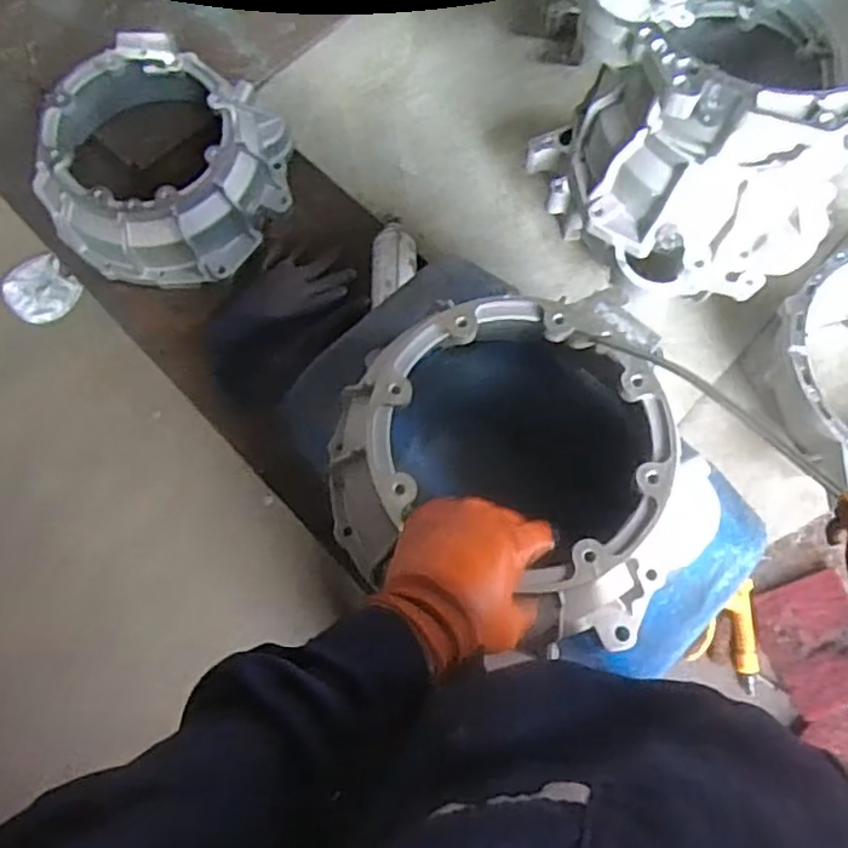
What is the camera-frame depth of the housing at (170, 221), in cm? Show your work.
Edge pixels: (35, 158), (291, 158)
Actual size across the view: about 34.4 cm
Apparent size = 291 - 35 = 256 px
Focal length: about 710 px
Distance = focal length * actual size / apparent size = 710 * 34.4 / 256 = 95.4 cm
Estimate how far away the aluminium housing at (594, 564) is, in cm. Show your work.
Edge pixels: (330, 469), (677, 469)
Actual size across the view: about 29.6 cm
Apparent size = 677 - 330 = 347 px
Distance = focal length * actual size / apparent size = 710 * 29.6 / 347 = 60.6 cm
